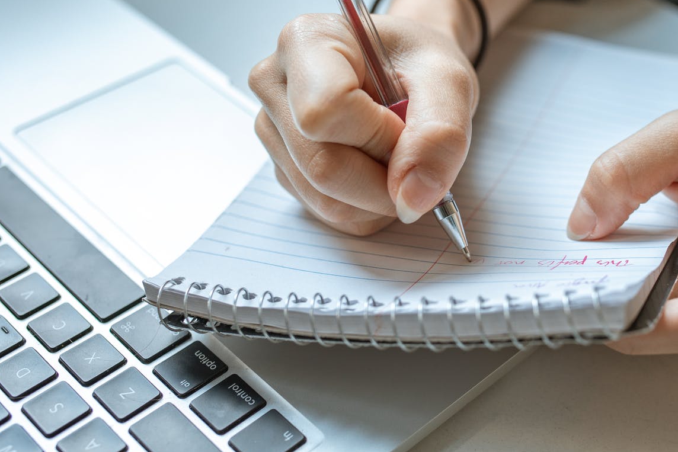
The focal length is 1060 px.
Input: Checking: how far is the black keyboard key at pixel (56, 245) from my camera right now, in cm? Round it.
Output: 37
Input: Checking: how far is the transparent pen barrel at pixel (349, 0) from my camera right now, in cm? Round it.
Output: 35
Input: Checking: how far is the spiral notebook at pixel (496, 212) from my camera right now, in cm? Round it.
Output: 37
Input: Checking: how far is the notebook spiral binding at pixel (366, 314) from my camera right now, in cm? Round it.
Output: 31
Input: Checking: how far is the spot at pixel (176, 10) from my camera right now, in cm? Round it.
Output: 51
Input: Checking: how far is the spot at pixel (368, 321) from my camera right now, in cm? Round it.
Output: 31
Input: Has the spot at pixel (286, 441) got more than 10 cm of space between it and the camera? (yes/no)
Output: Yes
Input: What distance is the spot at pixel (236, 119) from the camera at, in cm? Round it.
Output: 43
